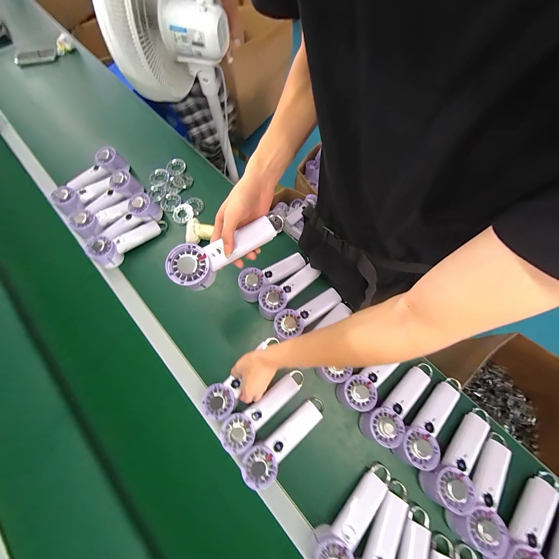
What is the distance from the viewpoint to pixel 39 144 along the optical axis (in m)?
1.02

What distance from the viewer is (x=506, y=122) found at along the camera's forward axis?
0.15 m

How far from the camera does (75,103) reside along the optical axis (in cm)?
120.8

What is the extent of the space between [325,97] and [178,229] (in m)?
0.59

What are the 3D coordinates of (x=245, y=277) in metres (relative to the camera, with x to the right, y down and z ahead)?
(-0.079, -0.004, 0.583)

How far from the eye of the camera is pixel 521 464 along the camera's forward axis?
0.49m

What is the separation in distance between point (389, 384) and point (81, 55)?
5.886 ft

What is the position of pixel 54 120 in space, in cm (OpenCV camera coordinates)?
(-100.3, -70.7, 111.6)

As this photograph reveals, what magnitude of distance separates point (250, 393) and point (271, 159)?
42.0 cm

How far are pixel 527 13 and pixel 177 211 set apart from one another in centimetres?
75.4

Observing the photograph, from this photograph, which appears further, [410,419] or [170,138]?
[170,138]

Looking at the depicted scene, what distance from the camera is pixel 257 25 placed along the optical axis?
1.59 meters

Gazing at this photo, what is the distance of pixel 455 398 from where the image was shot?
20.51 inches

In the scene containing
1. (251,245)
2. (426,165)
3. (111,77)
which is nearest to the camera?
(426,165)

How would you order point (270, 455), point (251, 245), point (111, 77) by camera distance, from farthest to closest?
point (111, 77) → point (270, 455) → point (251, 245)

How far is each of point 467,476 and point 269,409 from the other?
377 millimetres

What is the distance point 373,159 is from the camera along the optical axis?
9.54 inches

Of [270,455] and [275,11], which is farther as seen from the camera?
[270,455]

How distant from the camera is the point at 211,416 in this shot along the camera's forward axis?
49.1 cm

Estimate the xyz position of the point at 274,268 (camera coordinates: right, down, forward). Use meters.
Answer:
(-0.013, -0.029, 0.621)

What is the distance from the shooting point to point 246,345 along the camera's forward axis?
0.60m

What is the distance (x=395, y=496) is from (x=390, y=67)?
0.65 m

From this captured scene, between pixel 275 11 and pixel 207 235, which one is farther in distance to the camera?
pixel 207 235
